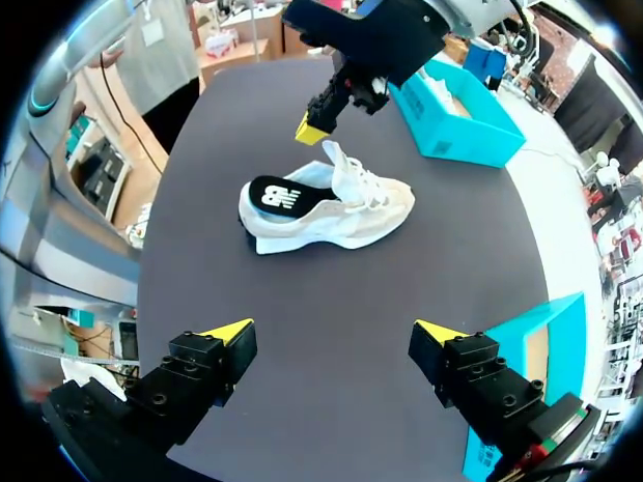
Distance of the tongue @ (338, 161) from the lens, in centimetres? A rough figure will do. 26 cm.
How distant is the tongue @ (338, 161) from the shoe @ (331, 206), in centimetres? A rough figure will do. 6 cm.
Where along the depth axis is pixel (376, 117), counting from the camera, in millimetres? 499 mm.
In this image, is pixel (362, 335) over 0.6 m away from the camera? No.
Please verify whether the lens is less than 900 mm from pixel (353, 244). Yes.
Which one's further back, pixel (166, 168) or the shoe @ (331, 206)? Pixel (166, 168).
